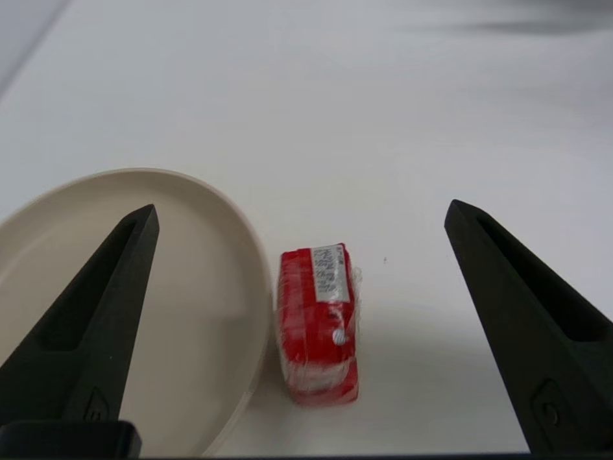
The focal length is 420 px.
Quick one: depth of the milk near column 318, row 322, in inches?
It's about 6.9 in away.
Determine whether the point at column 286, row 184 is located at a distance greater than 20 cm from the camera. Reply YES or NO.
YES
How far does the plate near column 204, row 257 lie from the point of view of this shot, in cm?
I'd say 28.0 cm.
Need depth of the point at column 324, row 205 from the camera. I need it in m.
Maybe 0.296 m.
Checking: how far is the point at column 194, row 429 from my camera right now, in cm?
22.0 cm.
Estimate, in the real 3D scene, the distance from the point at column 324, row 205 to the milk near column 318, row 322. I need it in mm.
About 133 mm.
